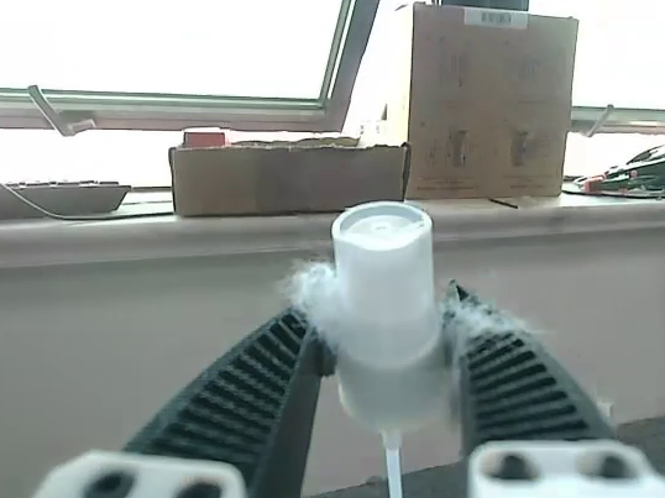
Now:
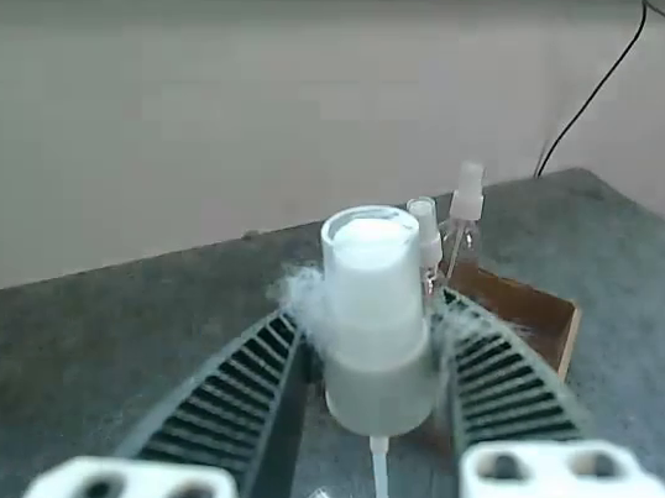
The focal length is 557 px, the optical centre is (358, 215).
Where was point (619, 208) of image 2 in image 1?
out of view
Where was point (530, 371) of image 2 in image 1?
on the gripper
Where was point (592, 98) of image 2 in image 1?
out of view
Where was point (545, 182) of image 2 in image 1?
out of view
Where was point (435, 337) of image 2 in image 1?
on the gripper
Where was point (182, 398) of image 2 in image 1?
on the gripper
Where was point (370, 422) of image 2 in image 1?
moved
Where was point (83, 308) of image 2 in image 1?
out of view
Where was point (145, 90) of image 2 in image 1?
hidden
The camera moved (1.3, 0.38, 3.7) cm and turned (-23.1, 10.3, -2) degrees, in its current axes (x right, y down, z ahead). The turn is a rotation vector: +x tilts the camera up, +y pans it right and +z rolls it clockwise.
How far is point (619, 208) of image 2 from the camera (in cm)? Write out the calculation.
Match in image 1: out of view, so can't triangulate
Estimated depth: about 90.8 cm
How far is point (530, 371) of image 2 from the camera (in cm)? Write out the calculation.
Match in image 1: it moves with the camera, so can't triangulate
Estimated depth: about 10.0 cm
